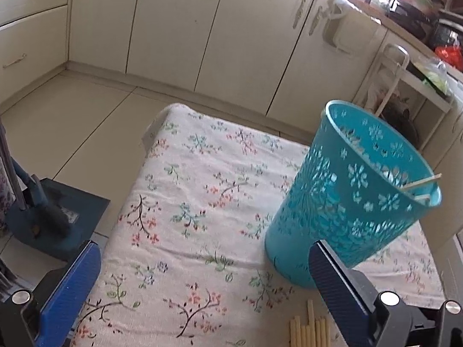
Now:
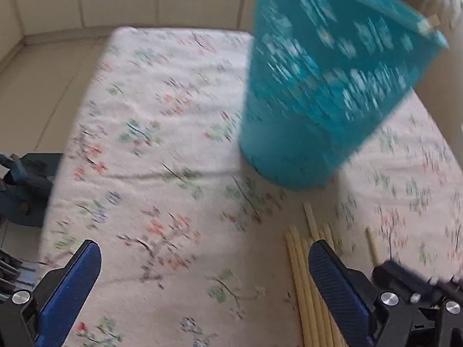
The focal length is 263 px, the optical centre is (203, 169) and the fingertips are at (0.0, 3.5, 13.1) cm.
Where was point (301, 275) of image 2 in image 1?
out of view
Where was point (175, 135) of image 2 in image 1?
[217, 226]
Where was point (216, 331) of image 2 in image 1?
out of view
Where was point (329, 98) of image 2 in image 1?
[346, 234]
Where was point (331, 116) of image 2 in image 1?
[345, 245]
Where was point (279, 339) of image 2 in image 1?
out of view
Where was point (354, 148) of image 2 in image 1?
[354, 265]
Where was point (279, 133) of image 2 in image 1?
[302, 247]
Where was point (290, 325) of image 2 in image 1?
out of view
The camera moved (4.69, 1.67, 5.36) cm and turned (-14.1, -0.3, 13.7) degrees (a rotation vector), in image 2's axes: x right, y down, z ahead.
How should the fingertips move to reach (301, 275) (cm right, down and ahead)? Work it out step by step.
Same point in image 1: out of view, so can't triangulate
Estimated depth ≈ 16.7 cm
Right of the camera ≈ 7.0 cm
Down from the camera ≈ 7.6 cm
From the fingertips = (right, down, depth) − fingertips = (7.0, 7.6, 16.7) − (0.0, 3.5, 13.1) = (7.0, 4.1, 3.6) cm
Between the fingers? no
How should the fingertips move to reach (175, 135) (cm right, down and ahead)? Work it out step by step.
Same point in image 1: (217, 226)
Lens distortion: small
Without the rotation = (217, 226) rotated by (14.1, 0.3, -13.7) degrees = (223, 156)
Shift in x = 223 − 175 = 48 px
Pixels from centre = 223 − 203 = 20 px
Depth = (focal length × move right − pixels from centre × move ahead) / shift = (263 × 4.69 − 20 × 5.36) / 48 = (1233.47 − 107.2) / 48 = 1126.27 / 48 = 23.5 cm
Right of the camera = (x − centre x) × depth / focal length = (175 − 203) × 23.5 / 263 = -2.5 cm
Down from the camera = (y − centre y) × depth / focal length = (135 − 169) × 23.5 / 263 = -3.0 cm
From the fingertips = (right, down, depth) − fingertips = (-2.5, -3.0, 23.5) − (0.0, 3.5, 13.1) = (-2.5, -6.5, 10.4) cm
Between the fingers? no
